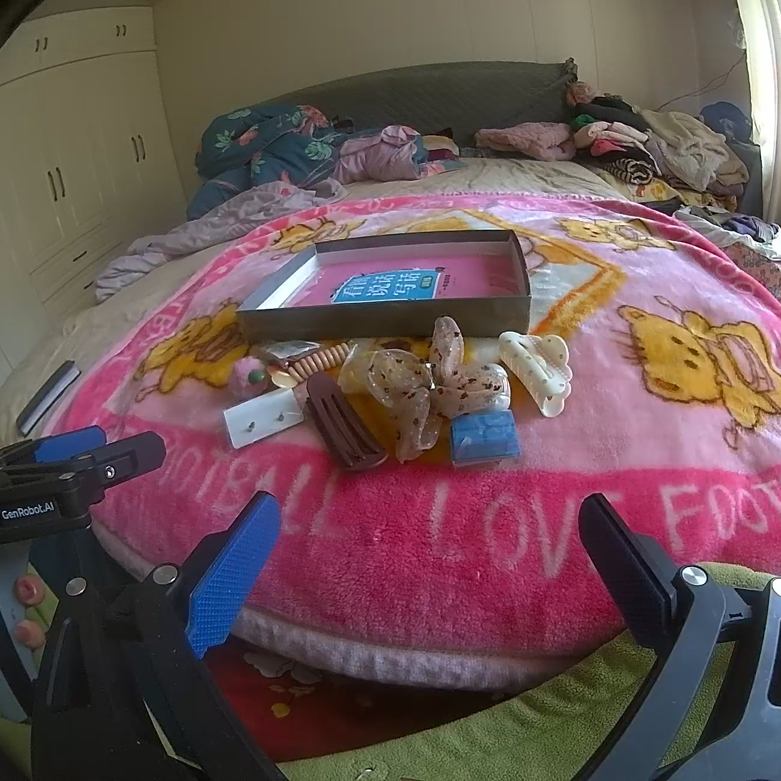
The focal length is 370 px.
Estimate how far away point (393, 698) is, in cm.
24.9
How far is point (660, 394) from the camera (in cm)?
25.7
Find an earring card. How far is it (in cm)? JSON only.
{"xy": [261, 419], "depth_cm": 27.9}
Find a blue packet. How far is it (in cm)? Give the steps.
Pixel: (485, 438)
Endpoints: (450, 441), (516, 431)
Apparent size = √((516 - 450)² + (441 - 431)²) = 67 px
Real size ≈ 4.2 cm
Depth = focal length · real size / apparent size = 370 · 4.2 / 67 = 23.2 cm
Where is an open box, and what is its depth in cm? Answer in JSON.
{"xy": [384, 322], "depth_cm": 33.7}
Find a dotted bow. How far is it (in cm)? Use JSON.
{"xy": [432, 384], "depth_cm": 26.0}
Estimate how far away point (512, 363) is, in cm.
28.2
